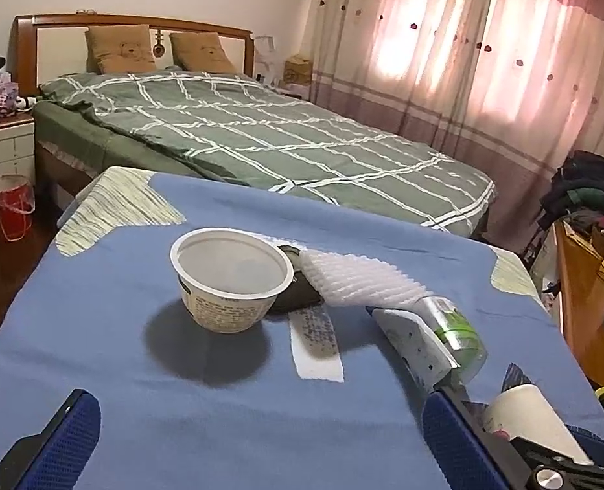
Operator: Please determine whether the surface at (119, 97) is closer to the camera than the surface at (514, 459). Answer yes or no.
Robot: No
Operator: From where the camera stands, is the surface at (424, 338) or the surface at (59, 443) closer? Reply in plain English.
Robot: The surface at (59, 443) is closer.
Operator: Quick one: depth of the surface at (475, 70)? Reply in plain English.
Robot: The camera is 2.724 meters from the surface at (475, 70).
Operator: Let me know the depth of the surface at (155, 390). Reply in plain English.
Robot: The depth is 0.237 meters.
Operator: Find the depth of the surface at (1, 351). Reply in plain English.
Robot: It's 0.216 meters away.
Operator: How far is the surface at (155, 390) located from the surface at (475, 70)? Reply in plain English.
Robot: It's about 3.252 meters.
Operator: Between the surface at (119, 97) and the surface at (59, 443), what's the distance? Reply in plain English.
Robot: That's roughly 2.022 meters.
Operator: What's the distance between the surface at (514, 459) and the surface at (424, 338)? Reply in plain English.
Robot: It comes to 0.229 meters.
